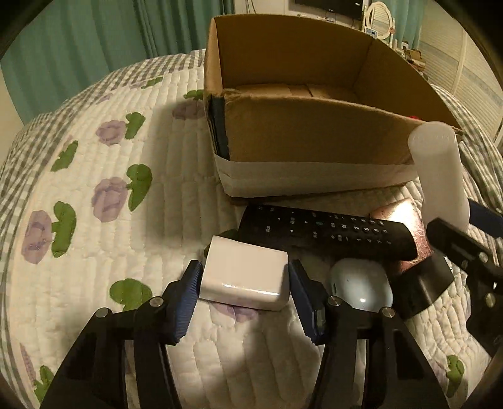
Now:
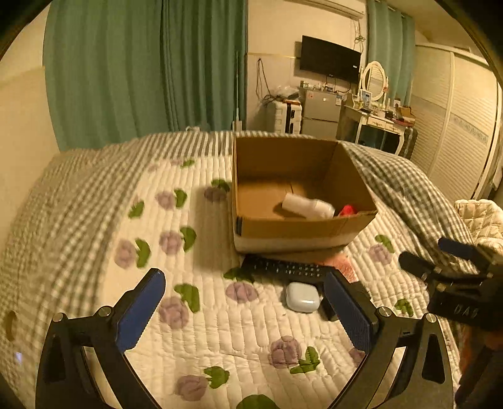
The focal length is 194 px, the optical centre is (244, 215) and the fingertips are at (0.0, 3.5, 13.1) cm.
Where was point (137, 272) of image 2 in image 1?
[53, 265]
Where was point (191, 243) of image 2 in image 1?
[143, 194]
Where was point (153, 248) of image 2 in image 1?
[81, 214]
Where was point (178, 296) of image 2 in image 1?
[117, 308]
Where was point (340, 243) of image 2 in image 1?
[396, 181]
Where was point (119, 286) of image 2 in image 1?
[26, 295]
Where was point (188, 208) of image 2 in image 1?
[144, 135]
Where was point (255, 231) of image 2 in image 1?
[256, 143]
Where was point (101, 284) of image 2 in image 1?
[5, 297]
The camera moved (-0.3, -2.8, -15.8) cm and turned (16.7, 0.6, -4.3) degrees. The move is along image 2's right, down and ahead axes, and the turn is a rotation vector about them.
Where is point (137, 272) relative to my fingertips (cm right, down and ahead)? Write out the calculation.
Same point in image 1: (53, 265)
Lens distortion: too large to triangulate
Depth by eye: about 23.4 cm
Right of the camera: about -14.9 cm
Down from the camera: about 8.0 cm
Offset = (right, down, depth) - fingertips = (-14.9, 8.0, 23.4) - (0.0, 3.5, 13.1) = (-14.9, 4.5, 10.3) cm
Would the fingertips close on that exact spot? no
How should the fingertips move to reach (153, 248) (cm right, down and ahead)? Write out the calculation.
Same point in image 1: (81, 214)
Lens distortion: too large to triangulate
Depth by eye: about 27.9 cm
Right of the camera: about -14.3 cm
Down from the camera: about 5.2 cm
Offset = (right, down, depth) - fingertips = (-14.3, 5.2, 27.9) - (0.0, 3.5, 13.1) = (-14.3, 1.7, 14.8) cm
Would the fingertips close on that exact spot? no
